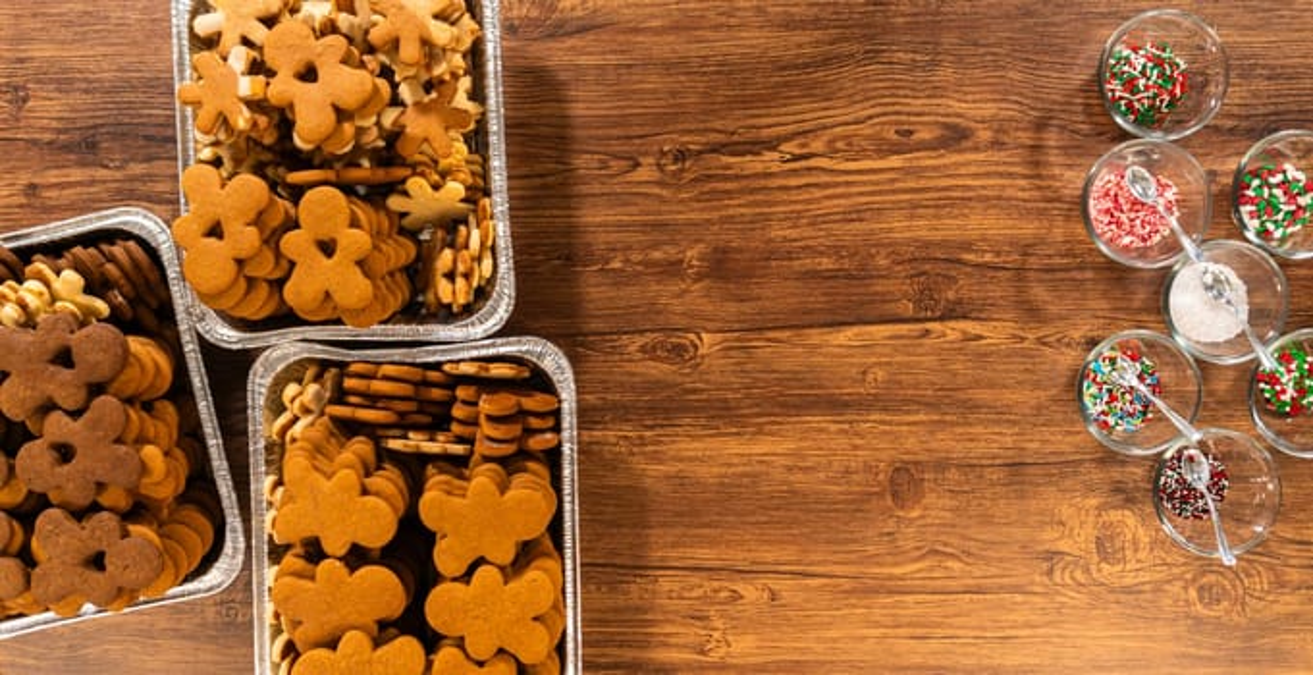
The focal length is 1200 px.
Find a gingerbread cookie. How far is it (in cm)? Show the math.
Location: (336, 602)
Endpoints: (278, 612), (403, 591)
Size in pixels = sqrt((403 - 278)^2 + (612 - 591)^2) = 127 px
Physical size: about 8.4 cm
Depth = focal length * physical size / size in pixels = 1200 * 8.4 / 127 = 79.4 cm
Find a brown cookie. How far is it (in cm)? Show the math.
Location: (89, 560)
Endpoints: (37, 560), (160, 560)
Size in pixels = 160 - 37 = 123 px
Physical size: about 8.0 cm
Depth = focal length * physical size / size in pixels = 1200 * 8.0 / 123 = 78.0 cm
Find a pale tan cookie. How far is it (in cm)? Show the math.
Location: (315, 81)
Endpoints: (282, 22), (351, 139)
Size in pixels = sqrt((351 - 282)^2 + (139 - 22)^2) = 136 px
Physical size: about 8.6 cm
Depth = focal length * physical size / size in pixels = 1200 * 8.6 / 136 = 75.9 cm
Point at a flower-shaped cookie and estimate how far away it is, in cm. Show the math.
Location: (494, 614)
Endpoints: (425, 604), (550, 633)
Size in pixels = sqrt((550 - 425)^2 + (633 - 604)^2) = 128 px
Physical size: about 8.5 cm
Depth = focal length * physical size / size in pixels = 1200 * 8.5 / 128 = 79.7 cm
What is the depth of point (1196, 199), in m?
0.935
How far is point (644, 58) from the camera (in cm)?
94.4
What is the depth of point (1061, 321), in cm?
95.0
